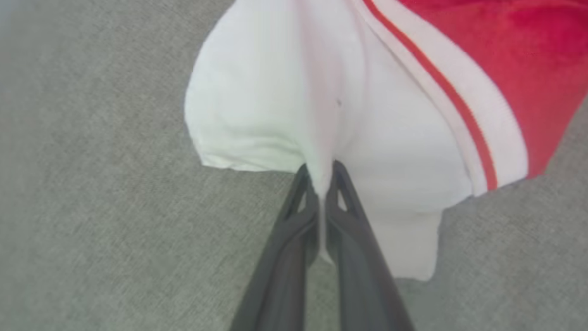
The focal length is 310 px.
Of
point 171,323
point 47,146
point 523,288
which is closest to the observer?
point 523,288

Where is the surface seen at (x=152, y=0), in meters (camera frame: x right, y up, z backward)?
(-0.072, 0.085, -0.160)

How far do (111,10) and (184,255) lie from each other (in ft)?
0.435

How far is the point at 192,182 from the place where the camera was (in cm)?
14.9

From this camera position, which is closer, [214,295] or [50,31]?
[214,295]

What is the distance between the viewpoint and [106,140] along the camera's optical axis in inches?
6.39

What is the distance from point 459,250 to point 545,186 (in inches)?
1.78

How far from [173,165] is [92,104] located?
0.058 metres

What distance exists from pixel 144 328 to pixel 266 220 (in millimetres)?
78

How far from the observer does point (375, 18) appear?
11.9 cm

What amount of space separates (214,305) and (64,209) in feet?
0.302

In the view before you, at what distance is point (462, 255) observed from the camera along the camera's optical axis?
123mm

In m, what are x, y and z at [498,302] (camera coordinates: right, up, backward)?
(0.085, -0.058, -0.120)

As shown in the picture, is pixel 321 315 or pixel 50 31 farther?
pixel 50 31

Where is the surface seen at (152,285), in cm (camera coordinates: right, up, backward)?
(-6.5, -5.5, -15.3)

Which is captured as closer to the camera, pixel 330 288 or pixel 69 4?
pixel 330 288

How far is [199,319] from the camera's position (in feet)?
0.483

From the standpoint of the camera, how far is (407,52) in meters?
0.114

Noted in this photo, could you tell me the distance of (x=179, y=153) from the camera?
0.496 feet

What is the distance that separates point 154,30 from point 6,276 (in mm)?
152

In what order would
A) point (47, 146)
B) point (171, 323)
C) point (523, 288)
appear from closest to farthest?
point (523, 288), point (171, 323), point (47, 146)

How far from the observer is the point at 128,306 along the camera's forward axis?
0.512ft

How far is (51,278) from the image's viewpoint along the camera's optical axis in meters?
0.168
